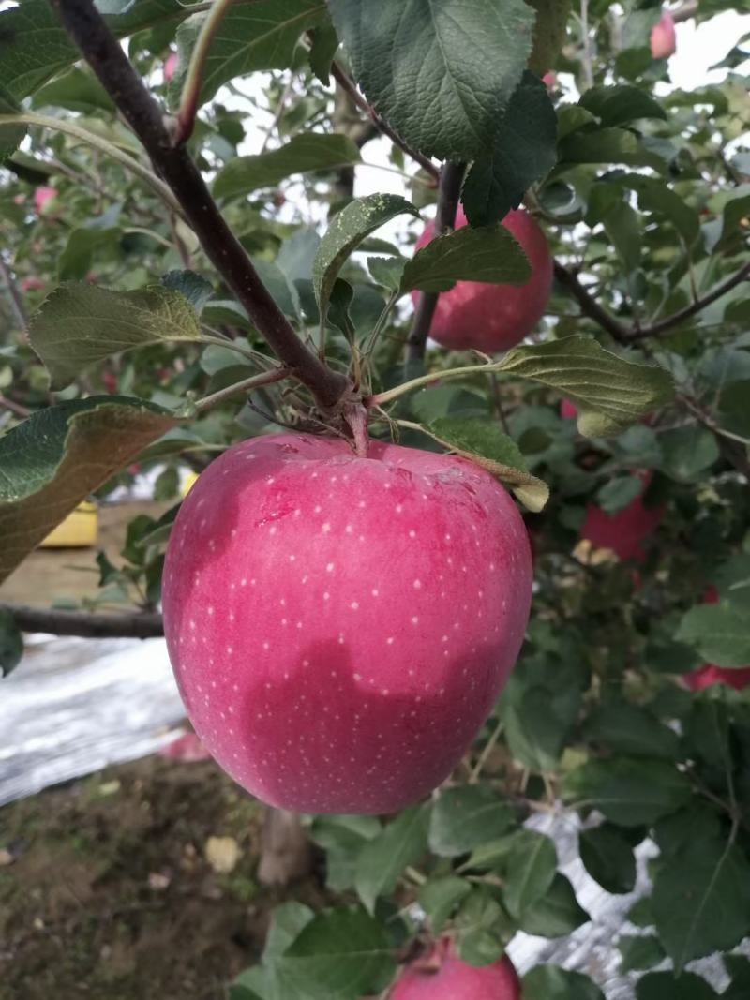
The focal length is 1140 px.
distance camera the green leaf at pixel [593, 381]
Use a full sentence.
In camera coordinates, the green leaf at pixel [593, 381] has a depth of 29.9cm.
The spot at [435, 599] — depth? Use a full sentence.
The distance from the camera to the spot at [435, 599] is 28.0cm.
From the camera, how far is the spot at [659, 389]? Use a full sentence.
The camera is separated from the spot at [659, 389] by 29.3cm.
how far the green leaf at pixel [593, 381] from the spot at [359, 649]
Use a full sentence.
The segment joining the green leaf at pixel [593, 381] and the spot at [359, 649] has a length of 9.3cm.
So is the spot at [359, 649] further from the camera than 54cm, would you say? Write 1 for yes and 0 for no.
0
How far away does the spot at [421, 750] sit from the point where this was shot? Use a full sentence.
Looking through the camera, the spot at [421, 750] is about 30.2cm away.
